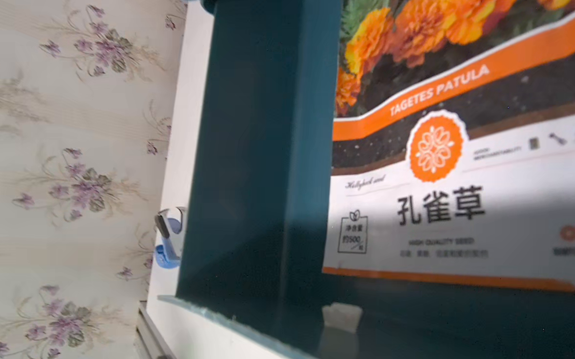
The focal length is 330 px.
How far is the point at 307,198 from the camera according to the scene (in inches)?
7.09

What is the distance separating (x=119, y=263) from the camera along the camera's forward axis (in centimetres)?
59.3

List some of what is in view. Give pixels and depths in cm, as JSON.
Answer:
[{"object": "orange marigold seed bag", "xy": [488, 134], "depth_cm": 9.7}]

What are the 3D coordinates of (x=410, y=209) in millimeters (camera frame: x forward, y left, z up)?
(121, -47, -11)

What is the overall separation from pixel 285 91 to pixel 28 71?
0.553 meters

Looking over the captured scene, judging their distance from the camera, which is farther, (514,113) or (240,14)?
(240,14)

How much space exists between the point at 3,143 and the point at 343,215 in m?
0.597

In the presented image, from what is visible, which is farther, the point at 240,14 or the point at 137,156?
the point at 137,156

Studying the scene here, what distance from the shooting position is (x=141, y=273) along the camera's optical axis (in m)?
0.608

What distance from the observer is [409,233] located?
0.120 meters

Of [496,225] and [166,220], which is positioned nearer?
[496,225]

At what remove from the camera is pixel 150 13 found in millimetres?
671

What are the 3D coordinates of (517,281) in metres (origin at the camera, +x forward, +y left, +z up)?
(0.087, -0.065, -0.027)

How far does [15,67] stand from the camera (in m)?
0.556

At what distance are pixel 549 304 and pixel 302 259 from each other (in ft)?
0.368

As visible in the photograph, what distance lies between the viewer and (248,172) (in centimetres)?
18.4

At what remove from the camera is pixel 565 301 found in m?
0.078
